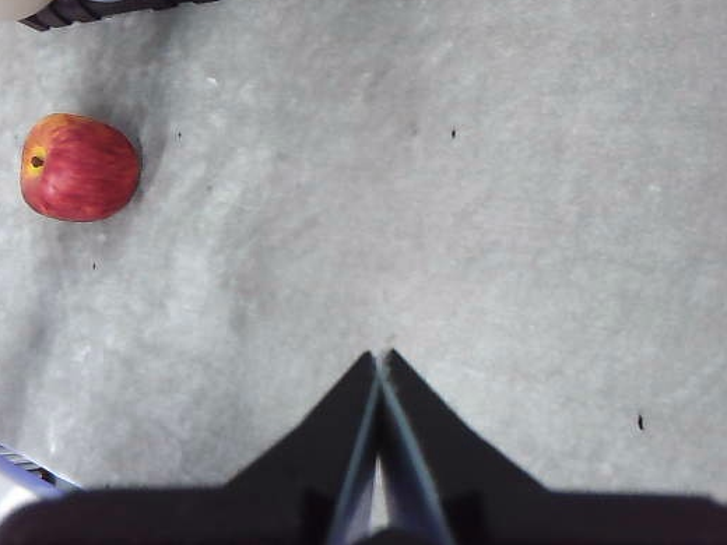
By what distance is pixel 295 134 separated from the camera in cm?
39.1

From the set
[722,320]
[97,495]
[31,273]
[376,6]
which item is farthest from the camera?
[31,273]

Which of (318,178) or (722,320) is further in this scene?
(318,178)

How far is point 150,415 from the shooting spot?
0.429m

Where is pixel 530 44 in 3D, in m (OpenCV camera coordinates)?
(0.085, -0.116, 0.313)

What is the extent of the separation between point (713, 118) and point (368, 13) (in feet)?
0.667

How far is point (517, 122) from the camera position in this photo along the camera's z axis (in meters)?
0.312

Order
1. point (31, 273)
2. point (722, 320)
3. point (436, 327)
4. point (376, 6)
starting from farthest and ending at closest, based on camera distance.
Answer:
point (31, 273), point (376, 6), point (436, 327), point (722, 320)

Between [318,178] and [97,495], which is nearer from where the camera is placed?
[97,495]

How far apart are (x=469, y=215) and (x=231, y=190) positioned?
0.171 m

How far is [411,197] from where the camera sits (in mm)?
340

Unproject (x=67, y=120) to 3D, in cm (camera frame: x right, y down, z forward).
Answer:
(-19.7, -10.2, 42.6)

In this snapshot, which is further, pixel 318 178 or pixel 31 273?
pixel 31 273

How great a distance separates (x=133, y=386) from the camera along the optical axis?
44.2cm

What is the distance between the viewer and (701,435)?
0.833ft

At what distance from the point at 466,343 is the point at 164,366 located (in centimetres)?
21.8

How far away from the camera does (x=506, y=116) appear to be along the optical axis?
0.316m

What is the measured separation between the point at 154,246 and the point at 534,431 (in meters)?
0.291

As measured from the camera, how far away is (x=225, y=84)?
1.418 ft

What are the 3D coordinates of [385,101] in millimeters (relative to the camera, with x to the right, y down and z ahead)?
(12, -98, 358)

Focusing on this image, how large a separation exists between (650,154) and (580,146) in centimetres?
3.1

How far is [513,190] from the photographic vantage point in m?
0.309

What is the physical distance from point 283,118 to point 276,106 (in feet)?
0.035
